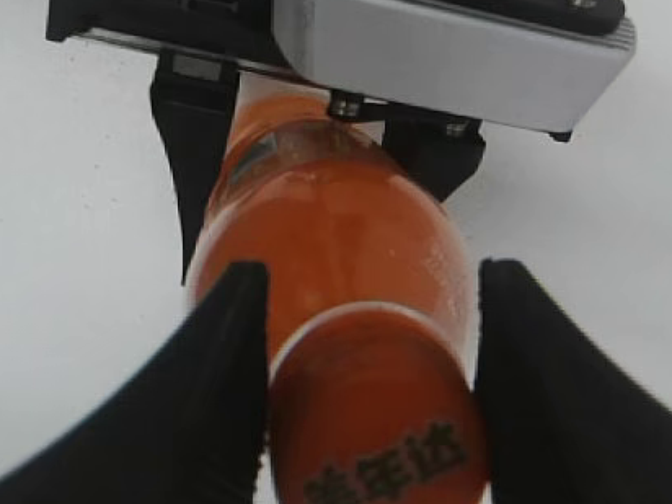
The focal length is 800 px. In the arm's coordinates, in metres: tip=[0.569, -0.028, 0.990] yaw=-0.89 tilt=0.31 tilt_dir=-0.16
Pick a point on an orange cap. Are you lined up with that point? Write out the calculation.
Orange cap: at (375, 429)
Spot straight below the gripper: (378, 321)
Error right in the image ≈ -0.007 m
Error up in the image ≈ -0.004 m
Image right, in the arm's axes = (cos(yaw), sin(yaw)) = (cos(-0.89), sin(-0.89)) = (0.629, -0.777)
Image up, in the arm's axes = (-sin(yaw), cos(yaw)) = (0.777, 0.629)
Move = error right × image right + error up × image up = -0.007 × (0.629, -0.777) + (-0.004) × (0.777, 0.629) = (-0.008, 0.003) m
New position = tip + move = (0.569, -0.028) + (-0.008, 0.003) = (0.561, -0.025) m
Distance to move = √((-0.008)² + 0.003²) = 0.009 m
Lined up (within 0.02 m)? 0.009 < 0.02, so yes
